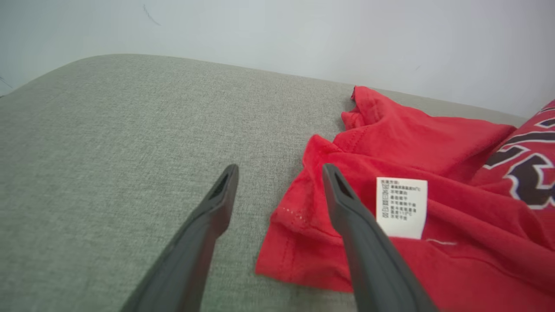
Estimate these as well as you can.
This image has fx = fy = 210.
the spot at x=88, y=51/the spot at x=167, y=162 closer to camera - The spot at x=167, y=162
the white label at x=402, y=206 z distance from camera - 111 millimetres
the spot at x=114, y=155 depth estimate - 146 millimetres
the white label at x=402, y=206 to the spot at x=49, y=219 straight line - 198 millimetres
